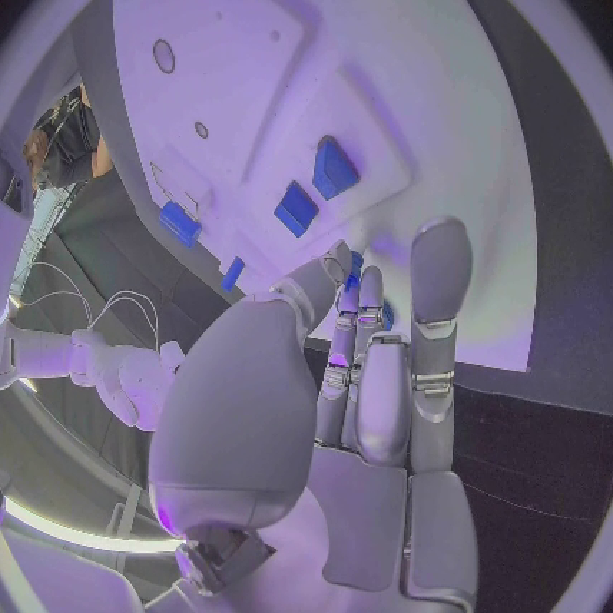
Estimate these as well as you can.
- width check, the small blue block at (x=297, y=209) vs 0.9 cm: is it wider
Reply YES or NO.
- YES
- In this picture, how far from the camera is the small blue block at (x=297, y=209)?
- Depth: 0.106 m.
